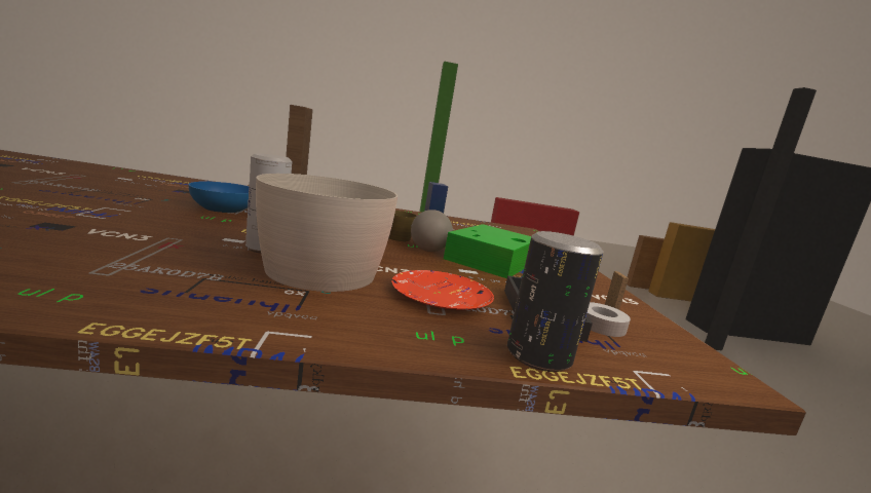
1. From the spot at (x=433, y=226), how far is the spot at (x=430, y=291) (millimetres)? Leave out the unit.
188
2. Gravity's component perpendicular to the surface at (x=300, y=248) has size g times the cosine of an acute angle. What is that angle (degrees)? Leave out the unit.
81
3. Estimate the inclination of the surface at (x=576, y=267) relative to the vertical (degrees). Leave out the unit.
0
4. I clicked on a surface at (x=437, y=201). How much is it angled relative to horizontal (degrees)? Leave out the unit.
90
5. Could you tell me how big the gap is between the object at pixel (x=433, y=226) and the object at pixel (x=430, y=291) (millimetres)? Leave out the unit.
117
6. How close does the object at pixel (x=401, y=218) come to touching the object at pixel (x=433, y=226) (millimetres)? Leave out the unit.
18
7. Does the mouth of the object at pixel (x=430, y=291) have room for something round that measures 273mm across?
nope
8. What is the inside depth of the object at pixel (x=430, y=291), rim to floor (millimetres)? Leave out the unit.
8
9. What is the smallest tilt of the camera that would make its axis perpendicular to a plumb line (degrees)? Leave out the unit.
14
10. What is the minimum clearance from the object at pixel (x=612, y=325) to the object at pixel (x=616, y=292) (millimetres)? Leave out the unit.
23
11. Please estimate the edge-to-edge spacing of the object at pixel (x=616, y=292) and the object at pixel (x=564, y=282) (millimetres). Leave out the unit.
175
